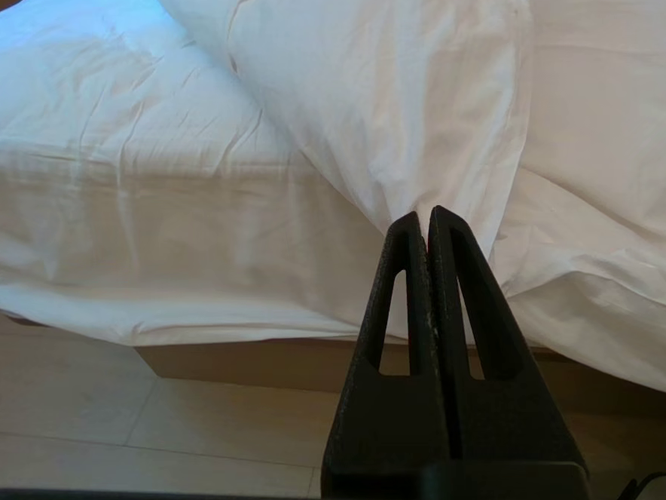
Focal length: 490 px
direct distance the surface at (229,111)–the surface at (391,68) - 0.200 meters
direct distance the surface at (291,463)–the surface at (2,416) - 0.552 meters
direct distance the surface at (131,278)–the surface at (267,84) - 0.335 meters
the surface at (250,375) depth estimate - 0.854 meters
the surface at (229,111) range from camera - 0.467 meters
